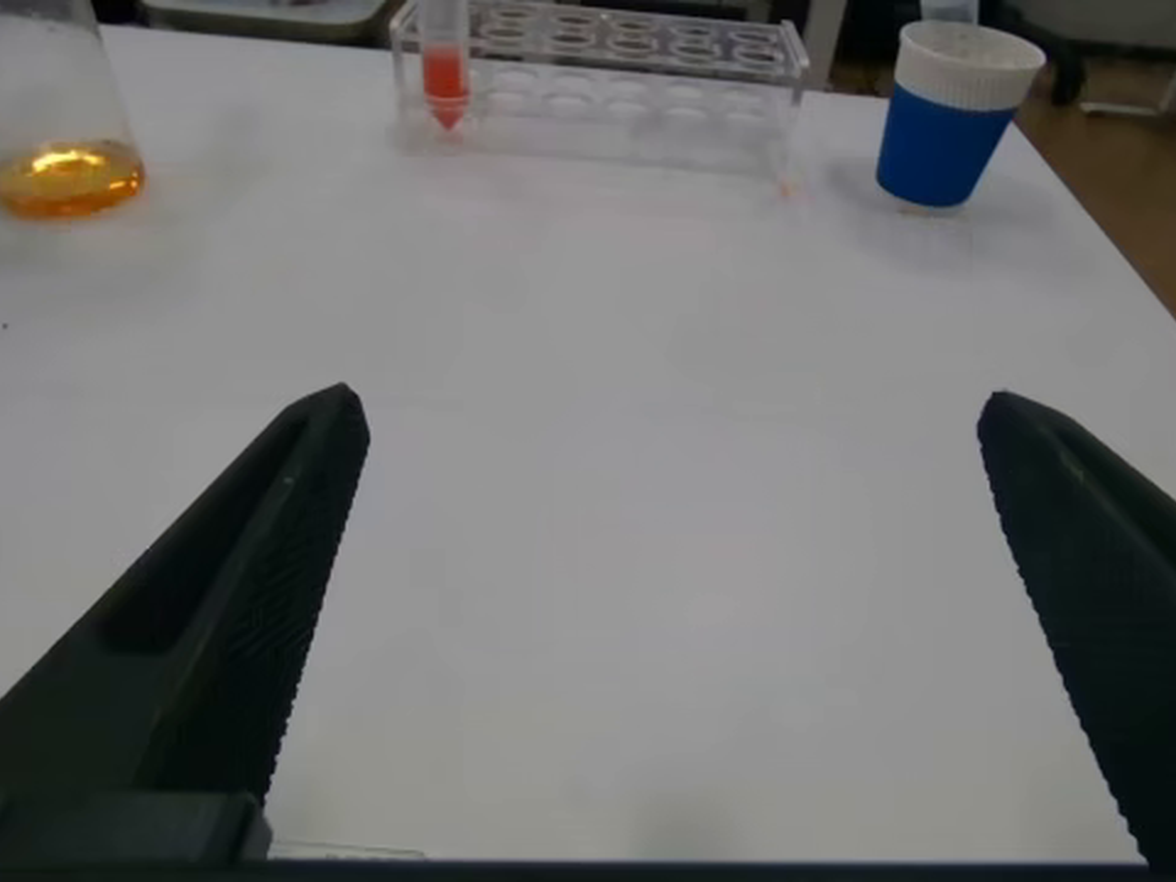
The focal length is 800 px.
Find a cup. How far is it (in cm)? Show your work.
Pixel: (971, 64)
Edges: (891, 105), (1004, 126)
Span in pixels = √((1004 − 891)² + (126 − 105)²) = 115 px
True span ≈ 6.3 cm
Distance = focal length × true span / span in pixels = 800 × 6.3 / 115 = 43.8 cm
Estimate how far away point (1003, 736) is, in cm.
24.2
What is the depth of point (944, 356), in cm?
38.0
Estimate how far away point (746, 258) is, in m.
0.432
